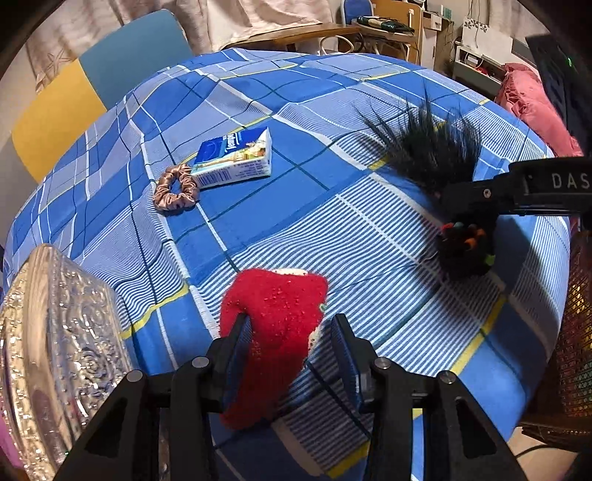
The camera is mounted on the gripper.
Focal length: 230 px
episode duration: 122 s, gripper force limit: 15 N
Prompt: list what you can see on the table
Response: There's a red fuzzy item, a scrunchie, a small blue and white pack, a tuft of black hair-like strands and an ornate embossed container.

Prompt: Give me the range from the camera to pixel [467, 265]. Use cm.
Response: 11 cm

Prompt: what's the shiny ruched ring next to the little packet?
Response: a hair scrunchie

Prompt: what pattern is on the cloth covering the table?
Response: plaid with stripes

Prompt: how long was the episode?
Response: The episode lasted 122 s.

